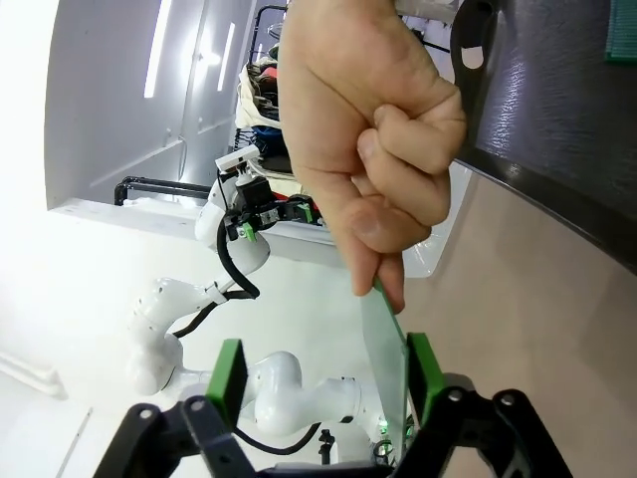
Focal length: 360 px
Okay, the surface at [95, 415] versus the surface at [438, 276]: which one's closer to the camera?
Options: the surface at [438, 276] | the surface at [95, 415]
the surface at [438, 276]
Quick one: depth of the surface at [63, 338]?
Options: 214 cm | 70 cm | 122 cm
214 cm
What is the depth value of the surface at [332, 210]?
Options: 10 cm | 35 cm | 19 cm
19 cm
